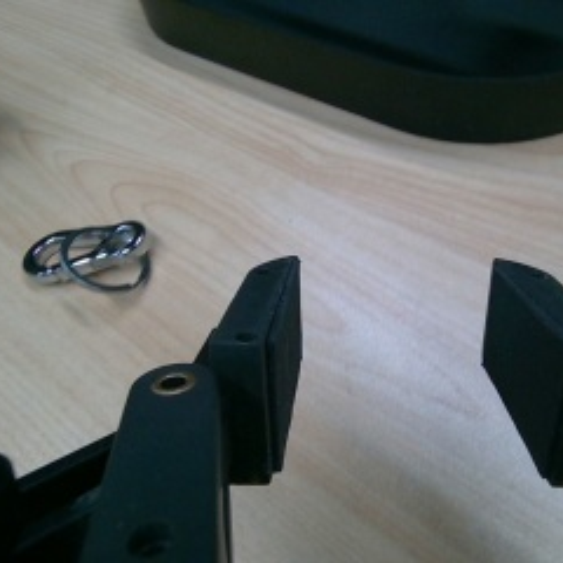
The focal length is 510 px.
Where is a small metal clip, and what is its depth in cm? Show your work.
Pixel: (118, 242)
Endpoints: (24, 270), (147, 252)
Size in the image = sqrt((147 - 24)**2 + (270 - 252)**2) = 124 px
Actual size ~ 4.4 cm
Depth = focal length * actual size / size in the image = 510 * 4.4 / 124 = 18.1 cm
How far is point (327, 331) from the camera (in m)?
0.164
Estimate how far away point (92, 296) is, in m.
0.182
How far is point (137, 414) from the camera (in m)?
0.063
